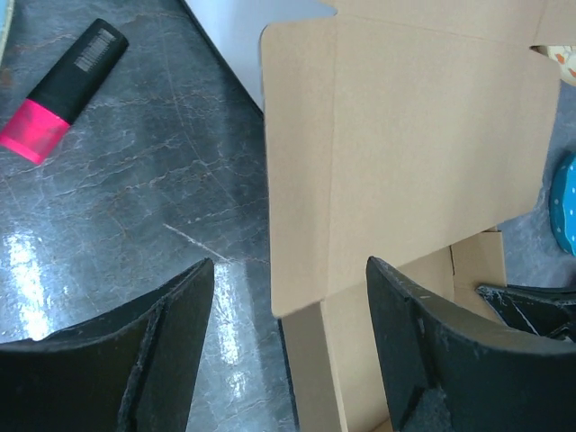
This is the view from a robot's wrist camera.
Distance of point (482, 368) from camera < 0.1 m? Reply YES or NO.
YES.
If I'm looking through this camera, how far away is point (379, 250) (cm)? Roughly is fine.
25 cm.
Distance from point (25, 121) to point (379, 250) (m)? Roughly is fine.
It's about 0.24 m.
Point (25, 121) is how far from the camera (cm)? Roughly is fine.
The camera is 21 cm from point (25, 121).
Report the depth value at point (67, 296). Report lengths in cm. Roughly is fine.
Maybe 24 cm.
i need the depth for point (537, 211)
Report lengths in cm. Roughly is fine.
Roughly 55 cm from the viewpoint.
